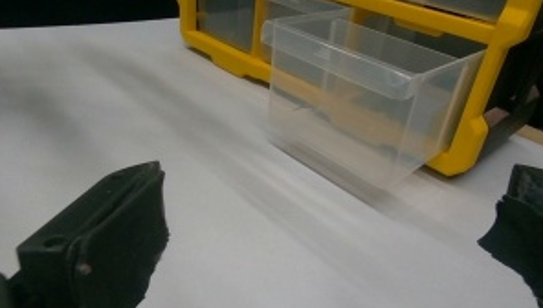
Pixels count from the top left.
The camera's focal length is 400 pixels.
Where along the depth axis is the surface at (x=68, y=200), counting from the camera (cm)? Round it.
25
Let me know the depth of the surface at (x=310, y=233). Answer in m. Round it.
0.25
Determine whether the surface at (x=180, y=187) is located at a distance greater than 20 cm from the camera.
yes
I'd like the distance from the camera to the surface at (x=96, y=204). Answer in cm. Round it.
8
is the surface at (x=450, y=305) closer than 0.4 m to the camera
yes
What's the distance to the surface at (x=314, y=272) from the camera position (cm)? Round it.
22
